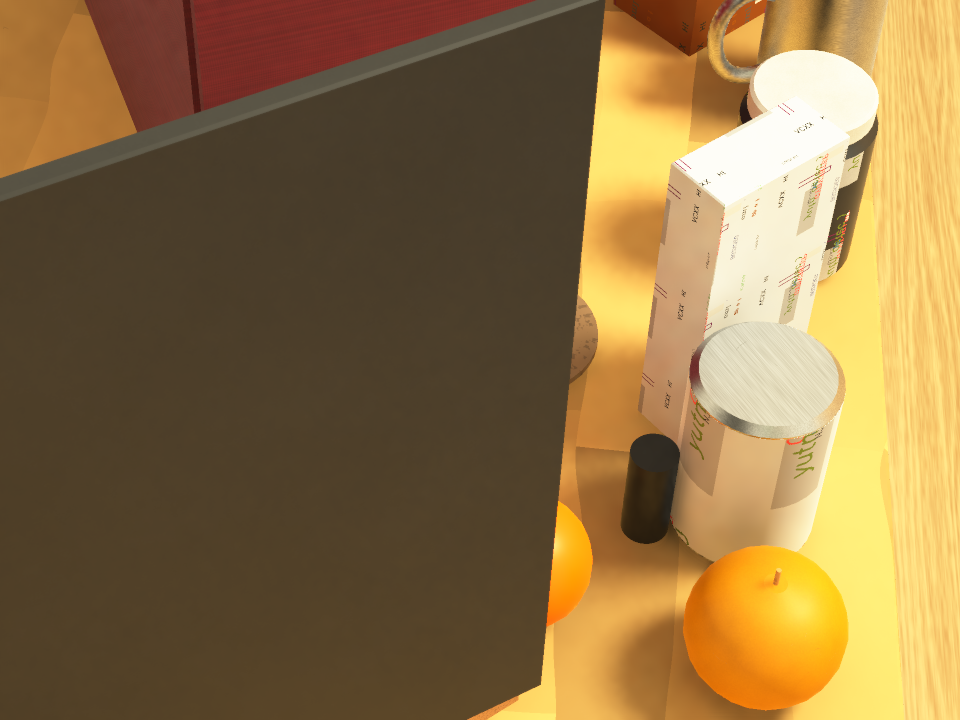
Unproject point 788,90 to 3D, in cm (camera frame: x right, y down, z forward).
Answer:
(16.5, -14.4, 106.3)

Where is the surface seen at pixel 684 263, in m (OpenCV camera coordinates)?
(0.099, -0.047, 0.962)

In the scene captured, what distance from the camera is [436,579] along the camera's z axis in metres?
0.72

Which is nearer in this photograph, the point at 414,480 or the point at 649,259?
the point at 414,480

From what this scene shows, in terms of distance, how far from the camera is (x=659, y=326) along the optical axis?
100.7 centimetres

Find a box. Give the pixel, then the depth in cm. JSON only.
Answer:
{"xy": [739, 242], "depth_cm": 94.3}

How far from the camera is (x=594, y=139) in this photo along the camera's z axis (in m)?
1.21

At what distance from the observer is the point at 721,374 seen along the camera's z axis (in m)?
0.94

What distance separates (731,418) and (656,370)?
11.4cm

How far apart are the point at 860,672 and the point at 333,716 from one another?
1.033 feet

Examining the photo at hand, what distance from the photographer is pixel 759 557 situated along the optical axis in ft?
3.01

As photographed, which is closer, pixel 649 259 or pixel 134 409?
pixel 134 409

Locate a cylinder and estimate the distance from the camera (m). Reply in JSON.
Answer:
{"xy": [649, 488], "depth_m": 0.973}

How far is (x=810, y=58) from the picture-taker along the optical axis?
3.547ft

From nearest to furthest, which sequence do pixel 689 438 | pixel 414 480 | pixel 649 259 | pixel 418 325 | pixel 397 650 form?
pixel 418 325
pixel 414 480
pixel 397 650
pixel 689 438
pixel 649 259

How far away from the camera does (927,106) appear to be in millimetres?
2556

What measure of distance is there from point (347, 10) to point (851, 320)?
0.35 m

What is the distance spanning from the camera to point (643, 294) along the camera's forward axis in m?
1.12

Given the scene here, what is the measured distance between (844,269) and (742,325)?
204 mm
